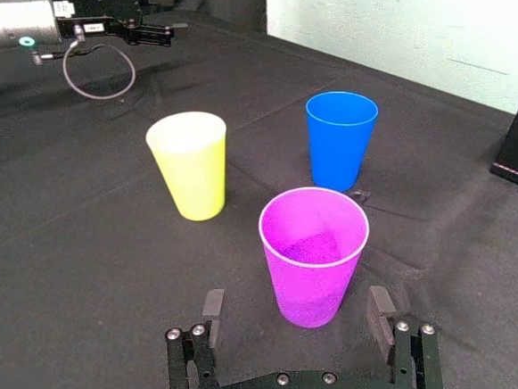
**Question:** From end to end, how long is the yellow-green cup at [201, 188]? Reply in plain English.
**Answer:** At its longest, the yellow-green cup at [201, 188] measures roughly 9.2 centimeters.

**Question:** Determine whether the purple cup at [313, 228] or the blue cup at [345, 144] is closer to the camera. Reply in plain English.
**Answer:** From the camera's viewpoint, the closer of the purple cup at [313, 228] and the blue cup at [345, 144] is the purple cup.

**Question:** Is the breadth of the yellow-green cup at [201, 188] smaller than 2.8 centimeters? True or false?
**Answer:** False

